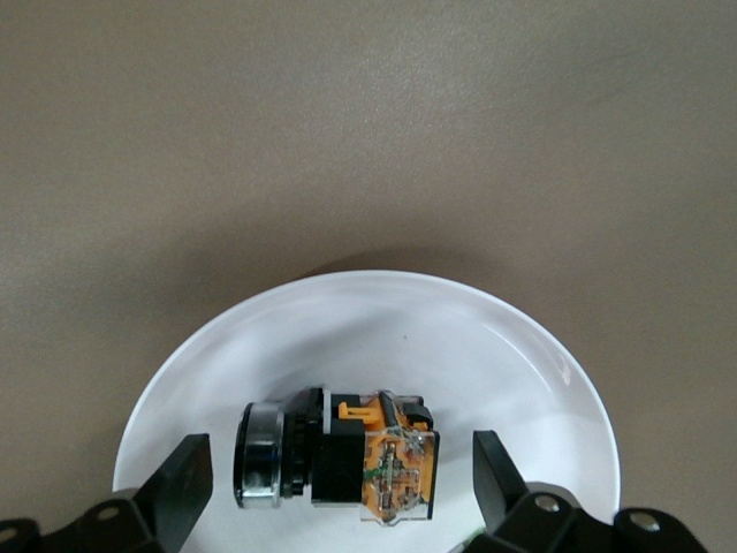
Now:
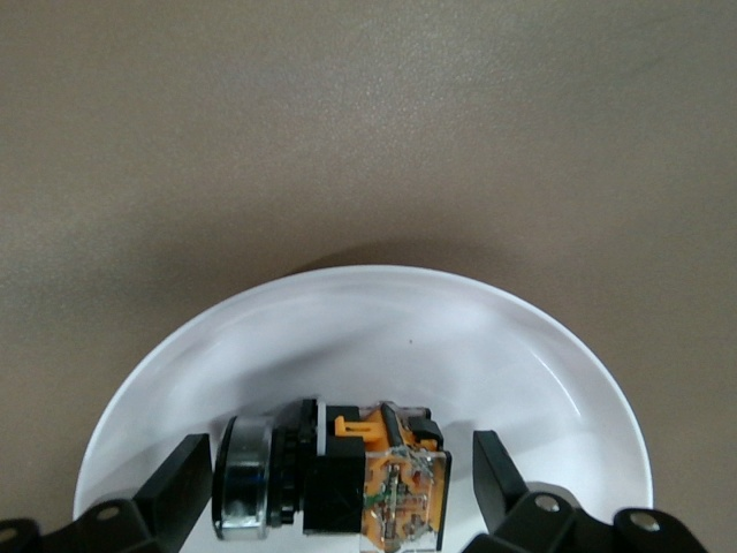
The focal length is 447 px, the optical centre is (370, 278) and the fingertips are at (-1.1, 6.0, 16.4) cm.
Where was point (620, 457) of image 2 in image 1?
[590, 435]
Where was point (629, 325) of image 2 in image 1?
[600, 322]
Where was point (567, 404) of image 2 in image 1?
[544, 391]
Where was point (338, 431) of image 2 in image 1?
[341, 414]
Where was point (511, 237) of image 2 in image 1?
[494, 246]
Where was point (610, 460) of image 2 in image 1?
[583, 438]
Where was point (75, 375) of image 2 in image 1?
[112, 367]
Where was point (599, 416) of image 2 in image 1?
[573, 400]
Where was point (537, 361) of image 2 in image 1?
[517, 353]
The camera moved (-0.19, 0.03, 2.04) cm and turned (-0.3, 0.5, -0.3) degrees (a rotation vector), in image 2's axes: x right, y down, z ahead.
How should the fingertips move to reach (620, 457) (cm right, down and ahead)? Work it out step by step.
In image 1: (590, 435)
Lens distortion: small
Without the rotation = (590, 435) rotated by (0.3, -0.5, 0.3) degrees = (584, 433)
Disparity in x = 584 - 620 = -36 px
Pixels from centre = 584 - 370 = 214 px
Depth = (focal length * move right - pixels from centre * move ahead) / disparity = (447 * (-0.19) - 214 * 2.04) / (-36) = (-84.93 - 436.56) / (-36) = -521.49 / (-36) = 14.5 cm
Right of the camera = (x - centre x) * depth / focal length = (620 - 370) * 14.5 / 447 = 8.1 cm
Down from the camera = (y - centre y) * depth / focal length = (457 - 278) * 14.5 / 447 = 5.8 cm
Offset = (right, down, depth) - fingertips = (8.1, 5.8, 14.5) - (-1.1, 6.0, 16.4) = (9.2, -0.2, -1.9) cm
Is that point where the fingertips would close? no
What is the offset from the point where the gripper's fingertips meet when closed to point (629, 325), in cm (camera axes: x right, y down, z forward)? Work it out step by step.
In image 1: (600, 322)
Lens distortion: small
Without the rotation = (600, 322) rotated by (0.3, -0.5, 0.3) degrees = (595, 321)
Disparity in x = 595 - 629 = -34 px
Pixels from centre = 595 - 370 = 225 px
Depth = (focal length * move right - pixels from centre * move ahead) / disparity = (447 * (-0.19) - 225 * 2.04) / (-34) = (-84.93 - 459) / (-34) = -543.93 / (-34) = 16.0 cm
Right of the camera = (x - centre x) * depth / focal length = (629 - 370) * 16.0 / 447 = 9.3 cm
Down from the camera = (y - centre y) * depth / focal length = (325 - 278) * 16.0 / 447 = 1.7 cm
Offset = (right, down, depth) - fingertips = (9.3, 1.7, 16.0) - (-1.1, 6.0, 16.4) = (10.4, -4.3, -0.4) cm
Is that point where the fingertips would close? no
